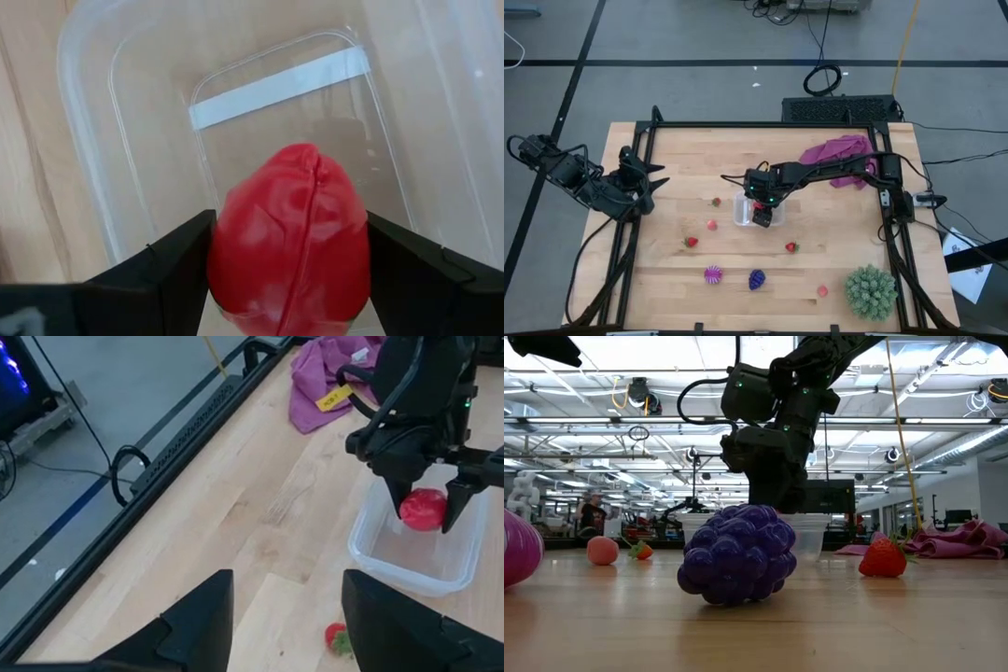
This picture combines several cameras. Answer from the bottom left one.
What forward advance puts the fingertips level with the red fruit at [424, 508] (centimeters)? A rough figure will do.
27 centimeters.
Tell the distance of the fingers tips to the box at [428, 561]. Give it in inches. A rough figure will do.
14 inches.
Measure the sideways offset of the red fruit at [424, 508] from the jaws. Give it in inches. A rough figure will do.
6 inches to the right.
